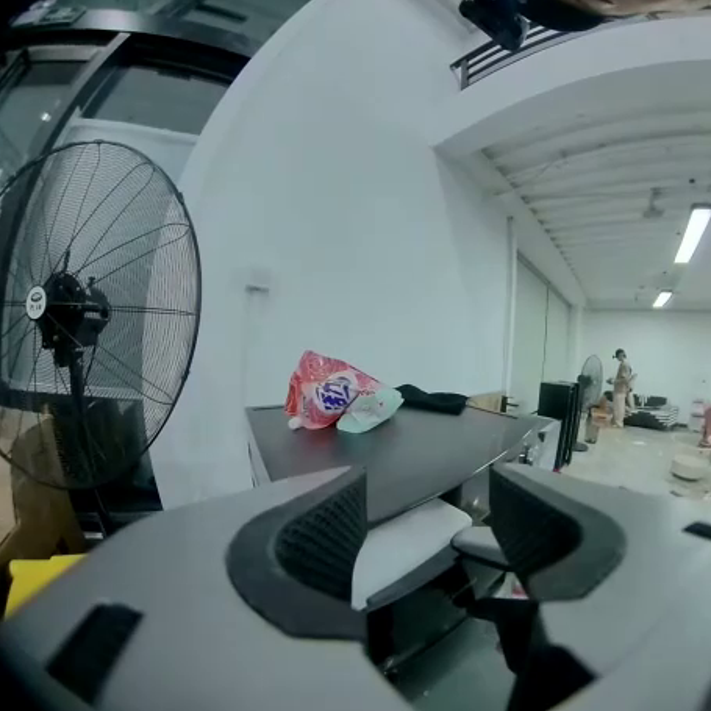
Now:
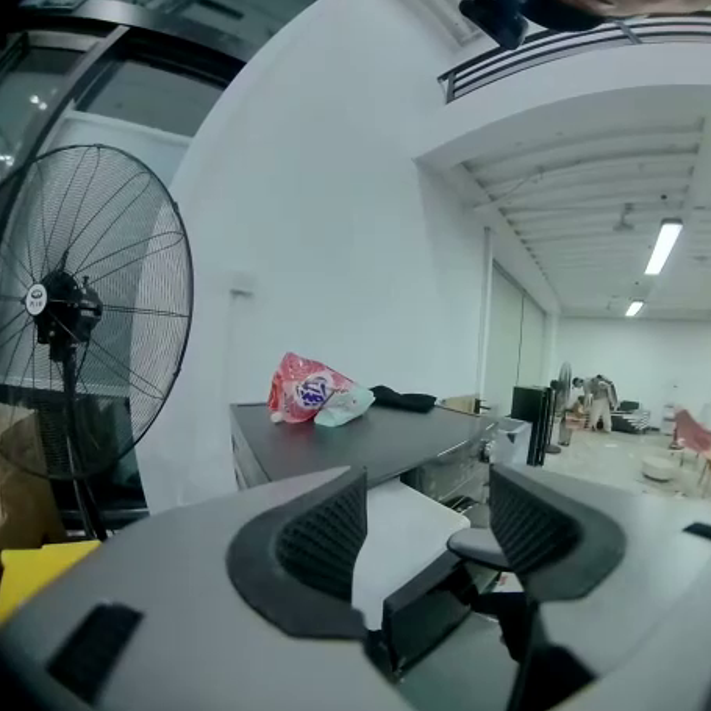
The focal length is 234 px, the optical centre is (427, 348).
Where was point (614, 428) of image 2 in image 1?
[642, 425]
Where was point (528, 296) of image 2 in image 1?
[553, 288]
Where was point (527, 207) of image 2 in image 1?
[550, 194]
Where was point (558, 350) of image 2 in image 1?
[584, 344]
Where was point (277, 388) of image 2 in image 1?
[295, 390]
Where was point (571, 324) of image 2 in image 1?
[597, 316]
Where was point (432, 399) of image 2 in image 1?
[463, 398]
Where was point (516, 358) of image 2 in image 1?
[541, 353]
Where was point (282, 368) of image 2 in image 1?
[300, 368]
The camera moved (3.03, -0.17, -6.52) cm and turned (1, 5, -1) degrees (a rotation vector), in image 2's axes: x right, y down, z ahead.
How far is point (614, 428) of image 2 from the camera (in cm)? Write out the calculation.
Match in image 1: (642, 425)
Lens distortion: too large to triangulate
Estimated depth ≈ 385.6 cm
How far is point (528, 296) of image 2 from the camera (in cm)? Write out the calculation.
Match in image 1: (553, 288)
Lens distortion: too large to triangulate
Estimated depth ≈ 398.2 cm
